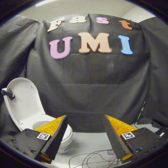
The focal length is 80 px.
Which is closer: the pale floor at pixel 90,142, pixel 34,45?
The pale floor at pixel 90,142 is closer to the camera.
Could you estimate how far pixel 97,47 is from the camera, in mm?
It's roughly 726 millimetres from the lens.
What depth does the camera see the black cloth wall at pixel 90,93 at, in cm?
Its depth is about 79.9 centimetres.
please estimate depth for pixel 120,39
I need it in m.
It's 0.705 metres away.
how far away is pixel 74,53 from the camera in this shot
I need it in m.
Estimated at 0.761 metres.
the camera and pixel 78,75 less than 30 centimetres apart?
no
